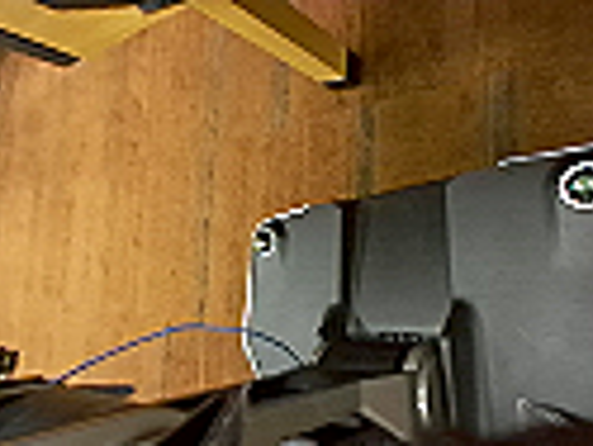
**Out of the spot at (x=500, y=315) and the spot at (x=92, y=149), which one is the farther away?**
The spot at (x=92, y=149) is deeper.

**Please verify whether the lens is less than 5000 mm from the spot at (x=111, y=196). True or false?**
True

**Along the viewing direction, how far away is the spot at (x=173, y=196)?**
About 1583 mm from the camera.

